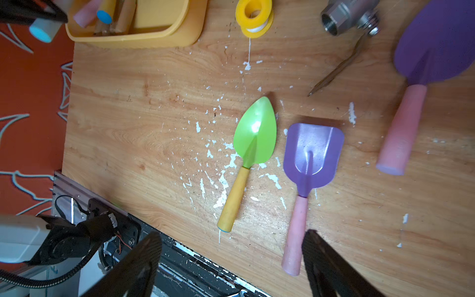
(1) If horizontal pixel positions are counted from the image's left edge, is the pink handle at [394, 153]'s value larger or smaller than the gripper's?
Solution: larger
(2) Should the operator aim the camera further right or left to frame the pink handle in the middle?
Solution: right
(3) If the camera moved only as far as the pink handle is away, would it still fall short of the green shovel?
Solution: yes
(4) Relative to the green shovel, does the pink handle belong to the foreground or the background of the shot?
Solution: the foreground
